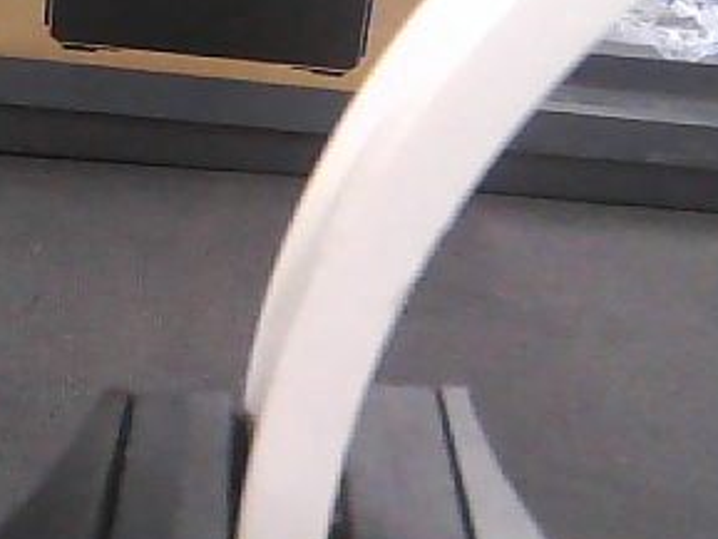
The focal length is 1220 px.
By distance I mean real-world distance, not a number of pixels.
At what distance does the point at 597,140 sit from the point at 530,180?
6.0cm

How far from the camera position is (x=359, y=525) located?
0.293 ft

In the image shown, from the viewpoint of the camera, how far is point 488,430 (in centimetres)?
70.1

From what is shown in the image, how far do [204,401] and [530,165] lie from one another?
89.0 cm

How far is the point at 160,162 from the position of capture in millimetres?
911

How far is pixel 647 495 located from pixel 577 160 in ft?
1.188

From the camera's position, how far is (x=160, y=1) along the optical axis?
867 millimetres

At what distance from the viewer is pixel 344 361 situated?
0.091m

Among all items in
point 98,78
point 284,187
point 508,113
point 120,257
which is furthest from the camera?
point 284,187

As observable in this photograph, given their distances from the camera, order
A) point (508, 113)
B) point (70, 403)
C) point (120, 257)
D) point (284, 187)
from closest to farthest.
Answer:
point (508, 113) → point (70, 403) → point (120, 257) → point (284, 187)

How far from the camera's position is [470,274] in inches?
33.81

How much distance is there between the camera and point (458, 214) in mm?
934

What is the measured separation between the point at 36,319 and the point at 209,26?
0.283 metres

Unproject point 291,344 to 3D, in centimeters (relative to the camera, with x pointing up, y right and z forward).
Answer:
(-0.5, -0.5, 9.1)

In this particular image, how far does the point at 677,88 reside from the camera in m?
1.227

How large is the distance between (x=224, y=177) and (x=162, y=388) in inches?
10.89

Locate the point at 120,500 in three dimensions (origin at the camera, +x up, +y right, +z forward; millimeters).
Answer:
(-16, -17, 89)

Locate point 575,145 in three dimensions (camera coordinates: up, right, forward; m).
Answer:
(0.097, 0.167, 0.966)

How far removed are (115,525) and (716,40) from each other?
5.371 feet

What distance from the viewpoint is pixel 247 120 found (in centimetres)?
89.9

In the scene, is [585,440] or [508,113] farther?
[585,440]

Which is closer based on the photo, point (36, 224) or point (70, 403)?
point (70, 403)

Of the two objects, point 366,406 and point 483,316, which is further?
point 483,316
